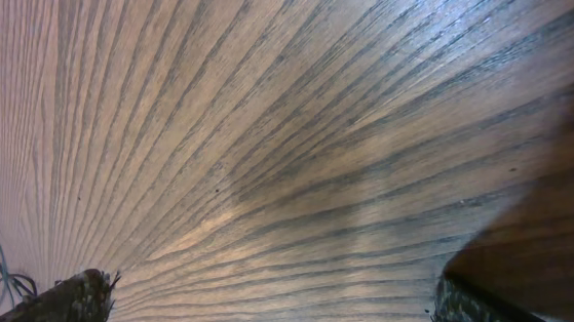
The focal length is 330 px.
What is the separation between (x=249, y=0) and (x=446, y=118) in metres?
0.062

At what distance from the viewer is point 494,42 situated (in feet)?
0.223

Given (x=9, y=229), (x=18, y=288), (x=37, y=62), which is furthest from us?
(x=18, y=288)

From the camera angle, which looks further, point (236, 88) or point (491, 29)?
point (236, 88)

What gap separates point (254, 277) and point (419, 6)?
125mm

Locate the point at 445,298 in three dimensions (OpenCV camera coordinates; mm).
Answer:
(44, 38, 93)

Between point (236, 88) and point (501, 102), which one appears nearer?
point (501, 102)

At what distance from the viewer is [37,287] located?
0.506 m

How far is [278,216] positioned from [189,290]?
10.6 centimetres

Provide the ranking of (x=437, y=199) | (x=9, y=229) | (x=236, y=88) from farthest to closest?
(x=9, y=229) → (x=236, y=88) → (x=437, y=199)

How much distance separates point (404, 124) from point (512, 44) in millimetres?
27

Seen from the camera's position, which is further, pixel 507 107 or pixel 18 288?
pixel 18 288

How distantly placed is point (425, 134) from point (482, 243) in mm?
32

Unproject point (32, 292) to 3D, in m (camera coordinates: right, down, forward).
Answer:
(-0.433, 0.224, 0.544)

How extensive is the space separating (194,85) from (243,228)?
6.1 centimetres

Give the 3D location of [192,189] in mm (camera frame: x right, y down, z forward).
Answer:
(-43, 13, 150)

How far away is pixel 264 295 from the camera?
152 mm

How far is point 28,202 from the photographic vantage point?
326 mm

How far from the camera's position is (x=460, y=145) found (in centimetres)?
7.9

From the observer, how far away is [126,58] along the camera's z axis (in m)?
0.137

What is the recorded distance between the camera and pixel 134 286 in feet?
0.814

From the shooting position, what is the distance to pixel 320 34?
8.7 centimetres

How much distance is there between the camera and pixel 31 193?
0.999 ft
